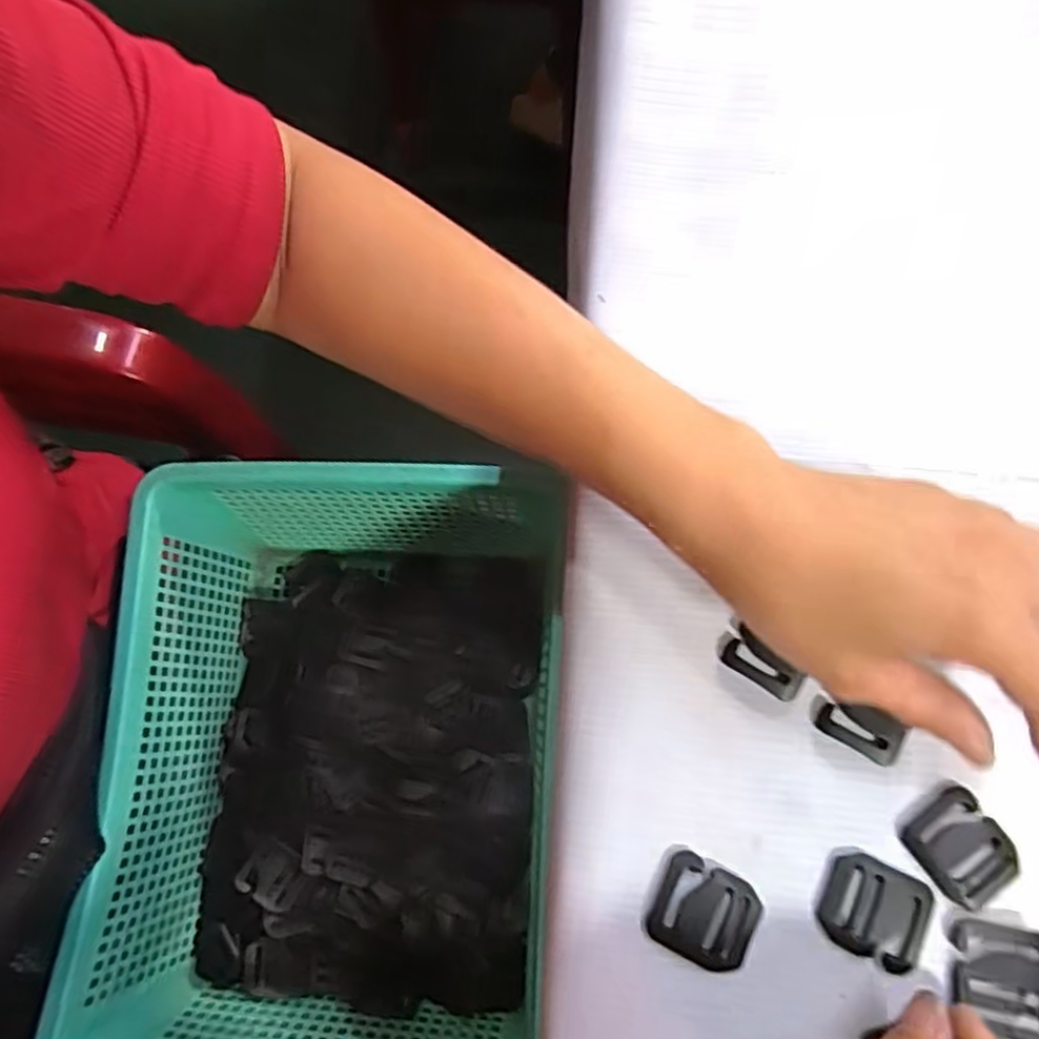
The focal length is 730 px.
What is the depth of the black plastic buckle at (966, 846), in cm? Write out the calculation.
Endpoints: (921, 800), (1000, 893)
Actual size ≈ 4.3 cm
Size in the image = √((1000 - 921)² + (893 - 800)²) = 122 px
Depth = focal length · actual size / size in the image = 730 · 4.3 / 122 = 25.7 cm
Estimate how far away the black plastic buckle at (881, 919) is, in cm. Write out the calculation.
Endpoints: (821, 884), (925, 936)
Actual size ≈ 4.0 cm
Size in the image = √((925 - 821)² + (936 - 884)²) = 116 px
Depth = focal length · actual size / size in the image = 730 · 4.0 / 116 = 25.2 cm
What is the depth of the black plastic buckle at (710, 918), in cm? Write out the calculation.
Endpoints: (654, 888), (752, 938)
Actual size ≈ 3.8 cm
Size in the image = √((752 - 654)² + (938 - 888)²) = 110 px
Depth = focal length · actual size / size in the image = 730 · 3.8 / 110 = 25.2 cm
